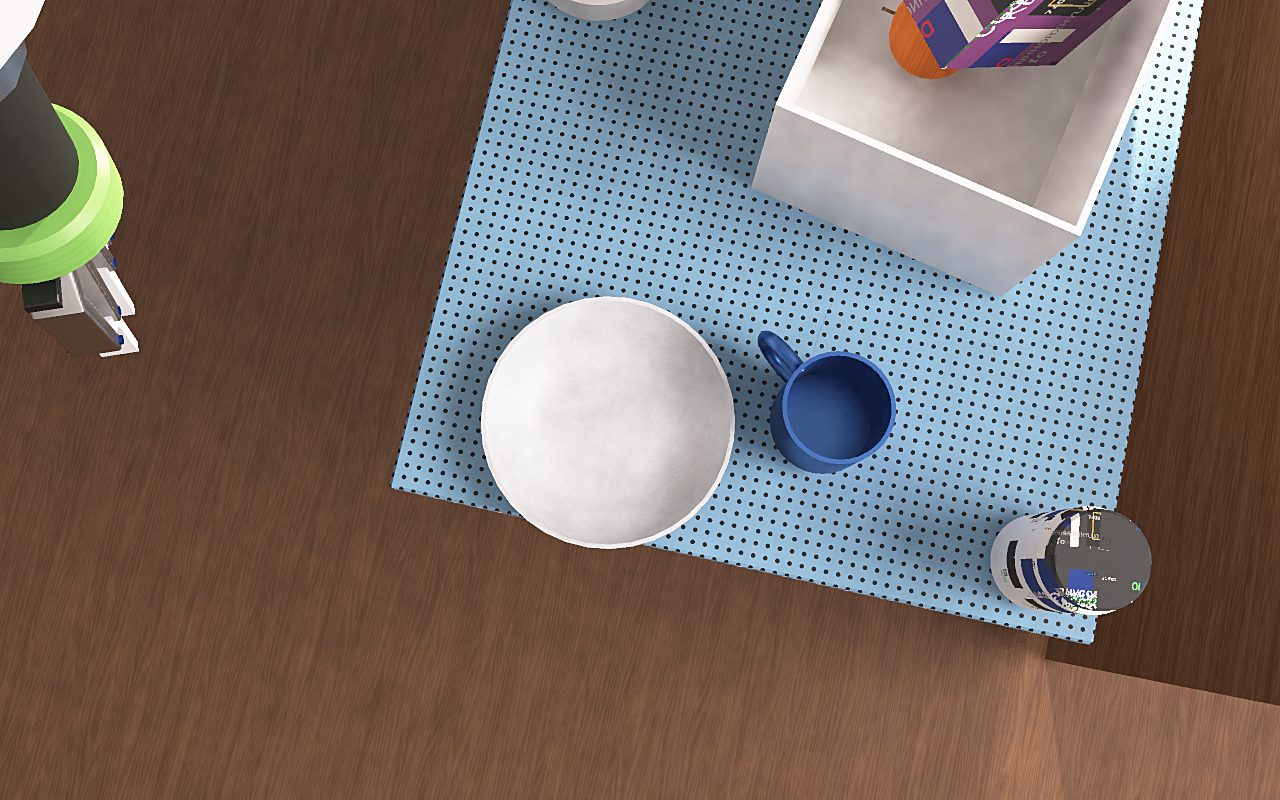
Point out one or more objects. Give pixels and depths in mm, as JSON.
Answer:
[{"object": "bowl", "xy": [607, 422], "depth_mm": 929}, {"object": "jar", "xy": [1071, 561], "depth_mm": 789}]

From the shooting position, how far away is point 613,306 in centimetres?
91.4

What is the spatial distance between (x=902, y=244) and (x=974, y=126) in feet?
0.371

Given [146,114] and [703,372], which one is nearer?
[703,372]

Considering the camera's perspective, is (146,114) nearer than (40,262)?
No

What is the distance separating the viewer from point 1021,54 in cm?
88.5

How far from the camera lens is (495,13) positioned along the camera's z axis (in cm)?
183.2

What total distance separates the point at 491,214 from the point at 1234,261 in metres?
0.862

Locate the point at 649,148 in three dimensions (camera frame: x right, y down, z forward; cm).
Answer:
(0.7, -18.7, 96.1)

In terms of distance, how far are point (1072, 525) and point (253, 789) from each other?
4.117 ft

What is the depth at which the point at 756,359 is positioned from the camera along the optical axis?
0.940 meters

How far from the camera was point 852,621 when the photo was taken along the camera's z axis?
1.718 metres

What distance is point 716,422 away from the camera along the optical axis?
911 mm

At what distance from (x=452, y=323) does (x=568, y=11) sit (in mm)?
250

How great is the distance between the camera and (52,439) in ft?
5.731

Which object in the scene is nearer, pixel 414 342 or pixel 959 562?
pixel 959 562

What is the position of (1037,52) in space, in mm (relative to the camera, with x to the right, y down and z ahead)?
(275, -240, 894)

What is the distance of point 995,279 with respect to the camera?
91.6cm
